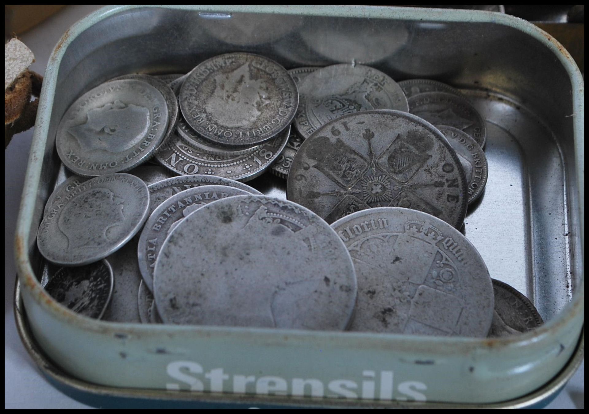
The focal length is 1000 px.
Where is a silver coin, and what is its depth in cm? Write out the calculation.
Location: (254, 268)
Endpoints: (155, 264), (353, 273)
Apparent size = √((353 − 155)² + (273 − 264)²) = 198 px
Real size ≈ 2.8 cm
Depth = focal length × real size / apparent size = 1000 × 2.8 / 198 = 14.1 cm
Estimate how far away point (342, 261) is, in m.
0.140
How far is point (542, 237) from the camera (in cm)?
16.0
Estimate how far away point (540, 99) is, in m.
0.169
